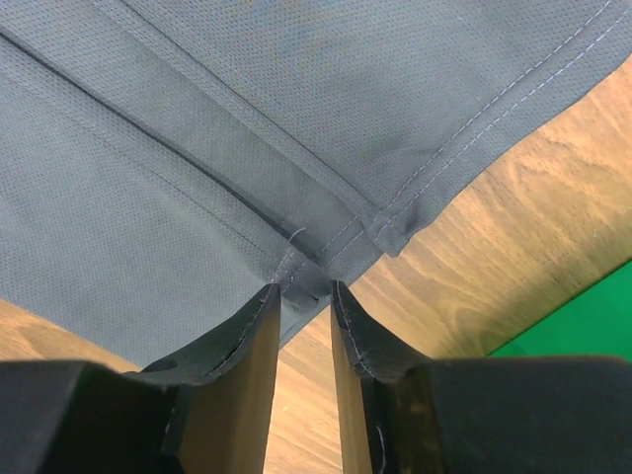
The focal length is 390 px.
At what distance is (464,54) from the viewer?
0.444 feet

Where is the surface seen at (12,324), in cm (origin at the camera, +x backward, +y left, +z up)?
(-17.6, 14.0, -3.9)

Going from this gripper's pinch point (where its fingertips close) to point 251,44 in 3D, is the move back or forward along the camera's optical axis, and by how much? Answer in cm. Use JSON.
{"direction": "back", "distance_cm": 2.1}

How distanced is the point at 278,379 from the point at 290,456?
67 millimetres

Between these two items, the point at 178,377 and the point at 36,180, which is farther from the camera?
the point at 36,180

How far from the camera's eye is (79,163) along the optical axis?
143 mm

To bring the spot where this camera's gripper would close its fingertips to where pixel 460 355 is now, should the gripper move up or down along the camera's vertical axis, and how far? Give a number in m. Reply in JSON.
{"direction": "down", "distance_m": 0.042}

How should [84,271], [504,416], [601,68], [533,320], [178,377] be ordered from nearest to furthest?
[504,416], [178,377], [601,68], [84,271], [533,320]

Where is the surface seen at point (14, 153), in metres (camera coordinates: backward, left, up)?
(-0.139, 0.109, 0.031)

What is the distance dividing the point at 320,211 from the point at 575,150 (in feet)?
0.351

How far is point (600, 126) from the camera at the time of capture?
0.504 feet

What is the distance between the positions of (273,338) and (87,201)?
0.091 m

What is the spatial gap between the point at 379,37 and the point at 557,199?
104mm

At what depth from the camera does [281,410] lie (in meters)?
0.216

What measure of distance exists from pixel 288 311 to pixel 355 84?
0.320ft

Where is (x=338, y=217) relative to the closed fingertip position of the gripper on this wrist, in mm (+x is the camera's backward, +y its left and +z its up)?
(-12, -14, 28)

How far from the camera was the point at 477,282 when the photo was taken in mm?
185

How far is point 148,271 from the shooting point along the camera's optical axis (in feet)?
0.544

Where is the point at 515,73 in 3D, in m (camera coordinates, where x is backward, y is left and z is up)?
(-0.140, -0.072, 0.060)

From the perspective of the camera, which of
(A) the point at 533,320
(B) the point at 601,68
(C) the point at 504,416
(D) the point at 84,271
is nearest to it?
(C) the point at 504,416

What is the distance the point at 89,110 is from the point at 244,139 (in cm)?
5.3

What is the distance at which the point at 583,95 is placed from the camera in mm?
141

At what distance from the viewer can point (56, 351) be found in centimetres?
18.5

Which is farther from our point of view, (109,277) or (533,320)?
(533,320)

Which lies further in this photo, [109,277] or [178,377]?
[109,277]

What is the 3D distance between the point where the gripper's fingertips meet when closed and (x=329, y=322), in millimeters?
46

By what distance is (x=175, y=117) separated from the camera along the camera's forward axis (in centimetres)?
14.0
